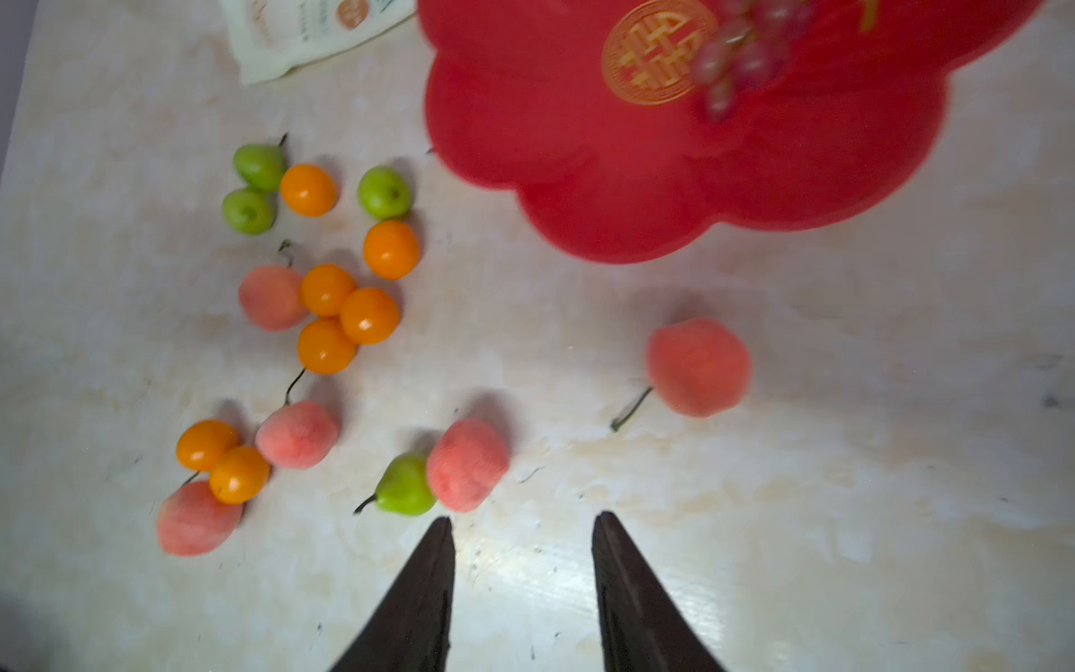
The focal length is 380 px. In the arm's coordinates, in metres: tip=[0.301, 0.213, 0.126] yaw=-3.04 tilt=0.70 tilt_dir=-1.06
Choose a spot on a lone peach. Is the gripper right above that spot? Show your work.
Lone peach: pixel (697, 367)
Where the gripper would land: (587, 456)
Error right in the image ≈ 0.053 m
Error up in the image ≈ 0.042 m
Image right, in the arm's axes = (cos(yaw), sin(yaw)) = (cos(-3.04), sin(-3.04)) = (-0.995, -0.101)
Image up, in the arm's axes = (-sin(yaw), cos(yaw)) = (0.101, -0.995)
Move = error right * image right + error up * image up = 0.053 * (-0.995, -0.101) + 0.042 * (0.101, -0.995) = (-0.048, -0.047) m
Goal = tip + move = (0.301, 0.213) + (-0.048, -0.047) = (0.253, 0.166) m
Length of the move = sqrt((-0.048)^2 + (-0.047)^2) = 0.067 m
Lined up (within 0.02 m)? 0.067 >= 0.02, so no
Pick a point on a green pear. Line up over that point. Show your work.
Green pear: pixel (405, 486)
Where the gripper would land: (587, 456)
Error right in the image ≈ -0.093 m
Error up in the image ≈ -0.014 m
Image right, in the arm's axes = (cos(yaw), sin(yaw)) = (cos(-3.04), sin(-3.04)) = (-0.995, -0.101)
Image up, in the arm's axes = (-sin(yaw), cos(yaw)) = (0.101, -0.995)
Move = error right * image right + error up * image up = -0.093 * (-0.995, -0.101) + (-0.014) * (0.101, -0.995) = (0.091, 0.023) m
Goal = tip + move = (0.301, 0.213) + (0.091, 0.023) = (0.392, 0.236) m
Length of the move = sqrt(0.091^2 + 0.023^2) = 0.094 m
Lined up already (within 0.02 m)? 0.094 >= 0.02, so no
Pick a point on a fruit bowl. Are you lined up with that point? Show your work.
Fruit bowl: pixel (581, 192)
Where the gripper would land: (587, 456)
Error right in the image ≈ 0.005 m
Error up in the image ≈ 0.126 m
Image right, in the arm's axes = (cos(yaw), sin(yaw)) = (cos(-3.04), sin(-3.04)) = (-0.995, -0.101)
Image up, in the arm's axes = (-sin(yaw), cos(yaw)) = (0.101, -0.995)
Move = error right * image right + error up * image up = 0.005 * (-0.995, -0.101) + 0.126 * (0.101, -0.995) = (0.008, -0.126) m
Goal = tip + move = (0.301, 0.213) + (0.008, -0.126) = (0.309, 0.087) m
Length of the move = sqrt(0.008^2 + (-0.126)^2) = 0.126 m
Lined up (within 0.02 m)? 0.126 >= 0.02, so no
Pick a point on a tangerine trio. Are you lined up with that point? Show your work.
Tangerine trio: pixel (370, 315)
Where the gripper would land: (587, 456)
Error right in the image ≈ -0.119 m
Error up in the image ≈ 0.073 m
Image right, in the arm's axes = (cos(yaw), sin(yaw)) = (cos(-3.04), sin(-3.04)) = (-0.995, -0.101)
Image up, in the arm's axes = (-sin(yaw), cos(yaw)) = (0.101, -0.995)
Move = error right * image right + error up * image up = -0.119 * (-0.995, -0.101) + 0.073 * (0.101, -0.995) = (0.126, -0.061) m
Goal = tip + move = (0.301, 0.213) + (0.126, -0.061) = (0.427, 0.152) m
Length of the move = sqrt(0.126^2 + (-0.061)^2) = 0.140 m
Lined up (within 0.02 m)? 0.140 >= 0.02, so no
